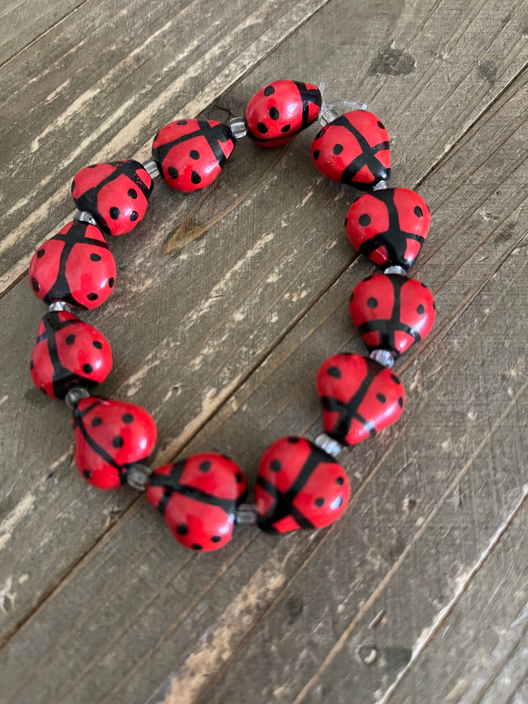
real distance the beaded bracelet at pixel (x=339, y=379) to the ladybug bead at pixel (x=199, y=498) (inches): 1
